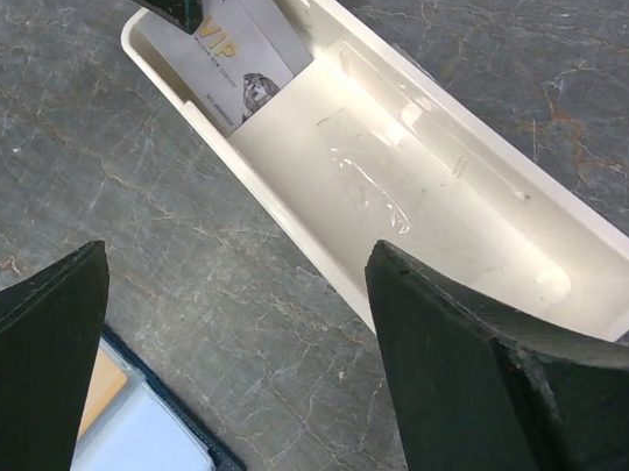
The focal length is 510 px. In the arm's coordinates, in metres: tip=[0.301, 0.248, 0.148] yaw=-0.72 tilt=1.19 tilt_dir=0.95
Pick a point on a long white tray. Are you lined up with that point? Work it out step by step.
Long white tray: pixel (369, 163)
Going straight down, the gripper lands at: (304, 293)
Error right in the picture ≈ 0.041 m
Error up in the picture ≈ 0.071 m
Picture right, in the arm's axes = (cos(yaw), sin(yaw)) = (cos(-0.72), sin(-0.72)) = (0.752, -0.659)
Picture up, in the arm's axes = (-sin(yaw), cos(yaw)) = (0.659, 0.752)
Move = error right × picture right + error up × picture up = 0.041 × (0.752, -0.659) + 0.071 × (0.659, 0.752) = (0.078, 0.026) m
New position = tip + move = (0.301, 0.248) + (0.078, 0.026) = (0.379, 0.274) m
Distance to move = √(0.078² + 0.026²) = 0.082 m
Lined up (within 0.02 m)? 0.082 ≥ 0.02, so no
